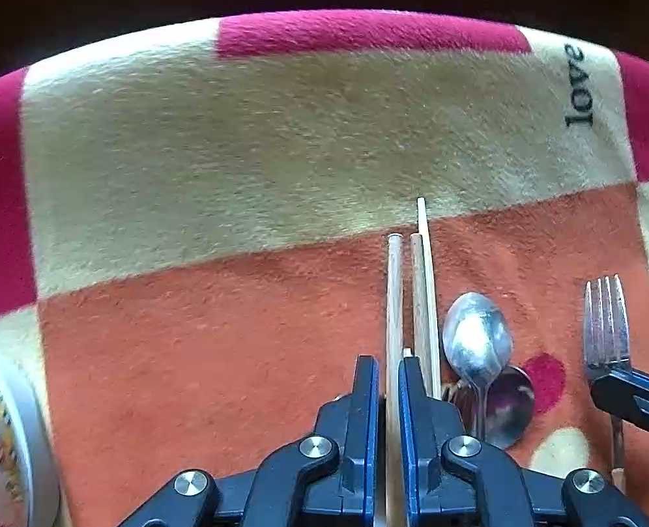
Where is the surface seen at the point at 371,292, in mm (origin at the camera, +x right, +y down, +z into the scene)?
(20, 12, 171)

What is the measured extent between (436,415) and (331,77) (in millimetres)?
141

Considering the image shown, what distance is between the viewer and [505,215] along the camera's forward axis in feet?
0.61

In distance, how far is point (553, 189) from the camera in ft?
0.63

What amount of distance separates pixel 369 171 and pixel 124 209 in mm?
108

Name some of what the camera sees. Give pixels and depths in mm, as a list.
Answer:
- pale chopstick [395,292]: 168 mm

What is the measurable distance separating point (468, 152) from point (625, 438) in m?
0.18

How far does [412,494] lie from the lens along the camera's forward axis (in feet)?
0.22

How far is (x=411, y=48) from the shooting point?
0.544ft

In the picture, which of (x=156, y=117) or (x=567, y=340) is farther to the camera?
(x=567, y=340)

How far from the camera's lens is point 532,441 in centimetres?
15.2

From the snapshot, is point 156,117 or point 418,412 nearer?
point 418,412

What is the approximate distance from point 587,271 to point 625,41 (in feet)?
3.61

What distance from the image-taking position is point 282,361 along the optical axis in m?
0.16

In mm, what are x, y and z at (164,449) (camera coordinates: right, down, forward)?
(-66, 72, 138)

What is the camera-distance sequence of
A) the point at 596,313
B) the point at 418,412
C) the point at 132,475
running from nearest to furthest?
the point at 418,412, the point at 132,475, the point at 596,313

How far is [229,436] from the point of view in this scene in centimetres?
14.4

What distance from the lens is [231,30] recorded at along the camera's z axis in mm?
151
